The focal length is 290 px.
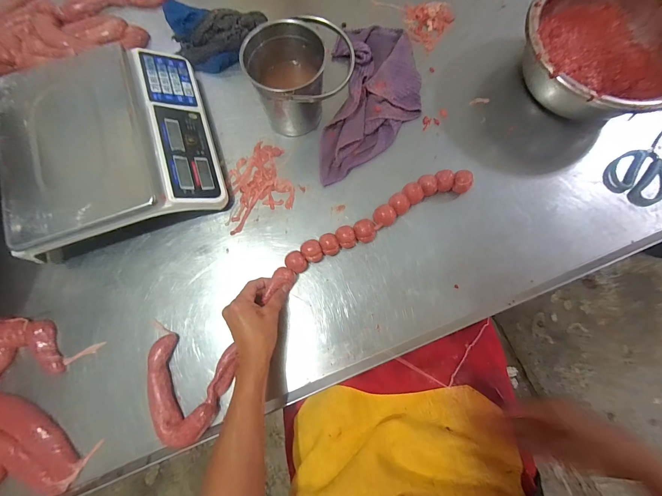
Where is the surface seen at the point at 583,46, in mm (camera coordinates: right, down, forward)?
(473, -378, 547)

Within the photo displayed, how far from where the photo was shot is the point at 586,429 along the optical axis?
117.8cm

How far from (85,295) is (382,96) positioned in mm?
644

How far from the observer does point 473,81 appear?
57.5 centimetres

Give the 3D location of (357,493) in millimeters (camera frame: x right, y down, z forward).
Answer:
(34, 314, 375)

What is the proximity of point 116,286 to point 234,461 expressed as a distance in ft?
1.195

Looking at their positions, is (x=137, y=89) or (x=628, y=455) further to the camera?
(x=628, y=455)

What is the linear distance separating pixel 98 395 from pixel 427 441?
51.8 cm

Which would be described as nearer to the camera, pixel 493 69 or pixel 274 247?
pixel 274 247

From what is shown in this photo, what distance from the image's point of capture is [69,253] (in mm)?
519

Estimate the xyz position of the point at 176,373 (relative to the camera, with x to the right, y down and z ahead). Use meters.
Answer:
(-0.252, 0.205, 0.479)

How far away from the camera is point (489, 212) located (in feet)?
1.732

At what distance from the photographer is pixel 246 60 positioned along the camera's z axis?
1.524 feet

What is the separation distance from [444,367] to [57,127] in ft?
2.429

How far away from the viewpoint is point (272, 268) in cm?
51.3

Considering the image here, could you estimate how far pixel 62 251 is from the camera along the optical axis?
1.694 feet

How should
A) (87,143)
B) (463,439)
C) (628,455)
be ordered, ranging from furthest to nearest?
(628,455)
(87,143)
(463,439)

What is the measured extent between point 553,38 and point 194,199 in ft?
2.339

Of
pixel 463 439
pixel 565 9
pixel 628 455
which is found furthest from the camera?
pixel 628 455

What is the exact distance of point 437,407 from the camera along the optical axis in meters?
0.457

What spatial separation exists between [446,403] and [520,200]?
37.4cm

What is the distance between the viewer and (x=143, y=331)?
49.4cm

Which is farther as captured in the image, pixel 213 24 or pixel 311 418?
pixel 213 24
